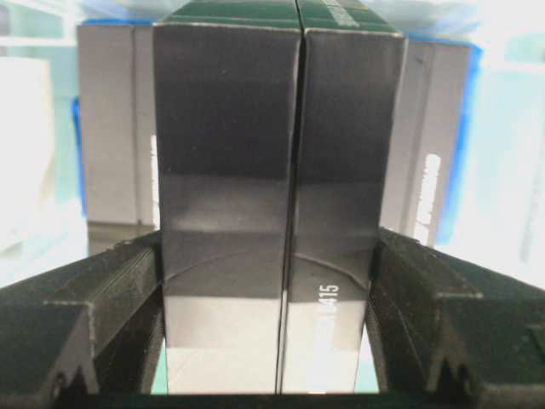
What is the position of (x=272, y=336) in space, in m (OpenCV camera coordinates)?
(0.001, 0.032, 0.142)

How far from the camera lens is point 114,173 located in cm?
31.6

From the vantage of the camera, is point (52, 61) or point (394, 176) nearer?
point (394, 176)

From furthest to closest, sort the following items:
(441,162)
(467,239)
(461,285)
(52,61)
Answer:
(467,239) → (52,61) → (441,162) → (461,285)

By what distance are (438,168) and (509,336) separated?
234mm

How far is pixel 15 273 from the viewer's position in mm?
336

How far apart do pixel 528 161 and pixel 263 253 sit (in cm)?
24.6

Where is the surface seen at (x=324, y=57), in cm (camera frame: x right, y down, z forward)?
(1.1, -3.1, 11.3)

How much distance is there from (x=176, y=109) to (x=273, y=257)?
0.042 metres

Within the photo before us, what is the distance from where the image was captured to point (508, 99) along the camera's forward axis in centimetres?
34.2

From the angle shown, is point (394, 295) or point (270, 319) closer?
point (394, 295)

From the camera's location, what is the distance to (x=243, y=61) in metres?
0.113

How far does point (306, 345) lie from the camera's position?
5.65 inches

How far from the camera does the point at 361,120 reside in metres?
0.119

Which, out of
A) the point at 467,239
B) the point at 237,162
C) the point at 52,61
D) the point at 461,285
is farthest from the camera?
the point at 467,239

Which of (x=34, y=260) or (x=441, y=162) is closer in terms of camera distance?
(x=441, y=162)

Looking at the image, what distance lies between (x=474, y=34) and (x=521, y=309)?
0.327m

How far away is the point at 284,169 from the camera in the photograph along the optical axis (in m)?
0.123

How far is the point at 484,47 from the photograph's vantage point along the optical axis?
0.369 m

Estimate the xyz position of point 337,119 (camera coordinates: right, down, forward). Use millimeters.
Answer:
(15, -20, 119)

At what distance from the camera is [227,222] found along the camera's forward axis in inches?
5.09

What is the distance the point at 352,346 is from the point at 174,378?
0.048 metres
